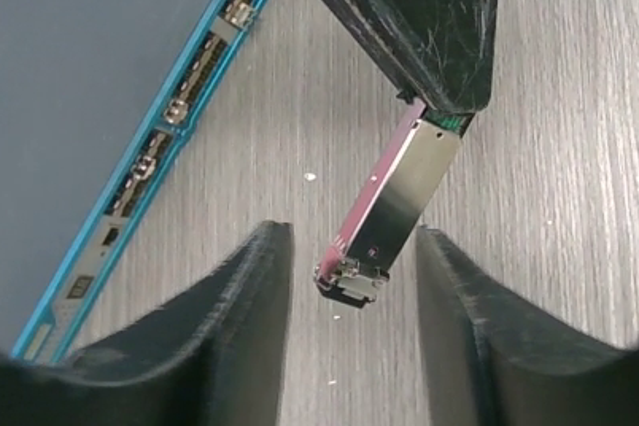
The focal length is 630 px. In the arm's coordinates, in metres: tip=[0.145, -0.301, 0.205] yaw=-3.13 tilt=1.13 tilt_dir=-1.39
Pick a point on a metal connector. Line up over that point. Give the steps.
Metal connector: pixel (352, 274)
Spot straight below the gripper: (351, 238)
Gap right in the image: about 0.000 m
Gap up in the image: about -0.009 m
Image right, in the arm's axes = (cos(yaw), sin(yaw)) = (cos(-3.13), sin(-3.13)) = (-1.000, -0.012)
Image up, in the arm's axes = (-sin(yaw), cos(yaw)) = (0.012, -1.000)
Move = gap right * image right + gap up * image up = 0.000 * (-1.000, -0.012) + (-0.009) * (0.012, -1.000) = (0.000, 0.009) m
Target = tip + move = (0.145, -0.301) + (0.000, 0.009) = (0.145, -0.292) m
Distance to move = sqrt(0.000^2 + 0.009^2) = 0.009 m
Already lined up (within 0.02 m)? 0.009 < 0.02, so yes
